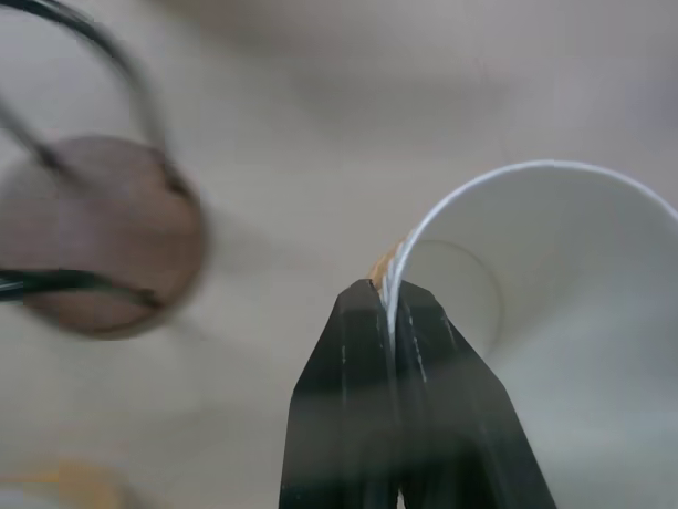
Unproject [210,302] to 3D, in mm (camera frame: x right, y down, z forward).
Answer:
(-72, 27, 245)

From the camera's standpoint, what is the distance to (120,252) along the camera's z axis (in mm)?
235

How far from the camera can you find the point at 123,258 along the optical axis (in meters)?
0.23

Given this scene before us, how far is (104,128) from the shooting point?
0.24 meters

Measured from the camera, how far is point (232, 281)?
0.818 feet

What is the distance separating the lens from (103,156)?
239 millimetres

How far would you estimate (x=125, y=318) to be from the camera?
0.23m

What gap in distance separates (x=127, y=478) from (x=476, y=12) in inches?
15.05

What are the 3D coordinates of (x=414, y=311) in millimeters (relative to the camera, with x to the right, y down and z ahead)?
(12, 9, 73)

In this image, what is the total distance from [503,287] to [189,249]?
172 millimetres

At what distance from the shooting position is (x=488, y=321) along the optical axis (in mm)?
147

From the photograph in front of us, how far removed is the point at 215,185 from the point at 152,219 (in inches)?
1.58

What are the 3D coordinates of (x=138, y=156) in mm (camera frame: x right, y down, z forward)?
(-113, -55, 245)

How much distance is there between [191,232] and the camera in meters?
0.25

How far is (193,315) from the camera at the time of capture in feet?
0.79

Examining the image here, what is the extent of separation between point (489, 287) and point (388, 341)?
0.09 meters

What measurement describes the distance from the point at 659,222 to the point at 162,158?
0.24 metres

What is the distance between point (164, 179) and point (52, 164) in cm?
5.7
